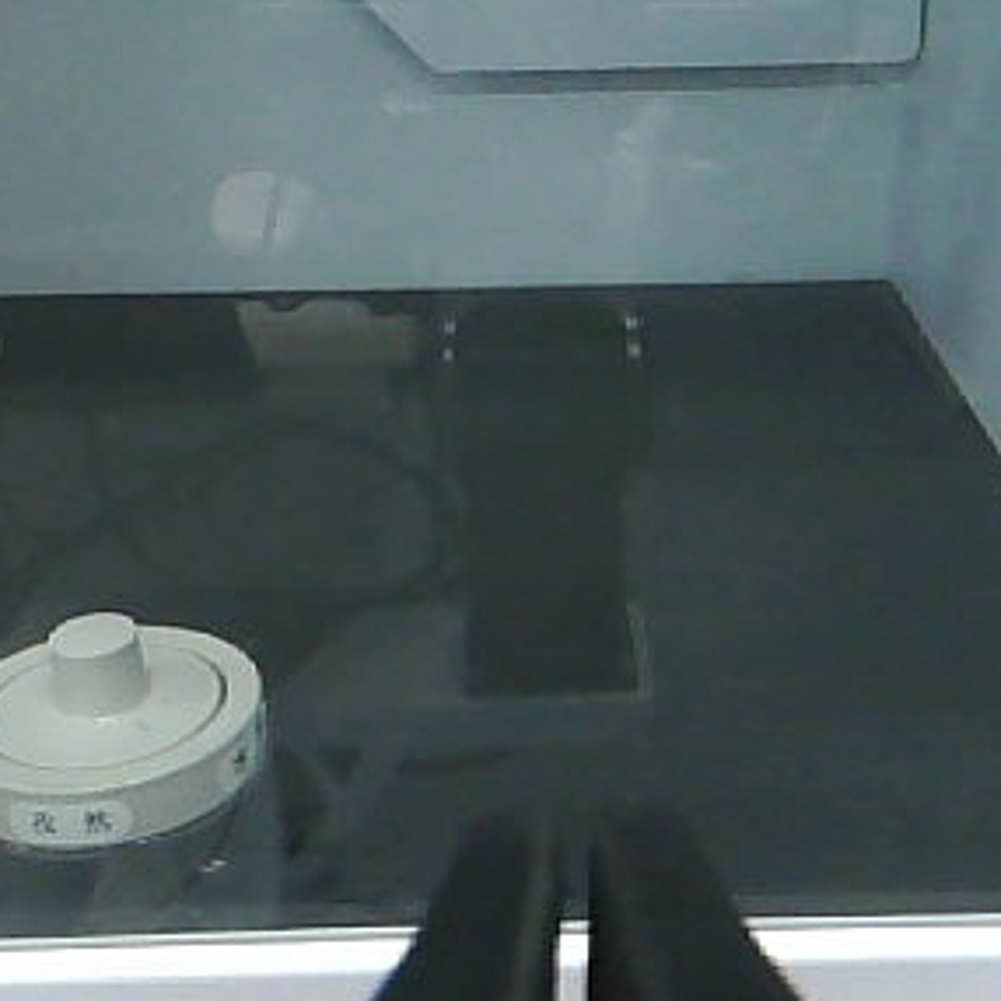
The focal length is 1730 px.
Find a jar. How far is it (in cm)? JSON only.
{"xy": [99, 736], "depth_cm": 43.7}
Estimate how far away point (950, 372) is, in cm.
82.2
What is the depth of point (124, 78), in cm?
86.3
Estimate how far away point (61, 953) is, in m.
0.306
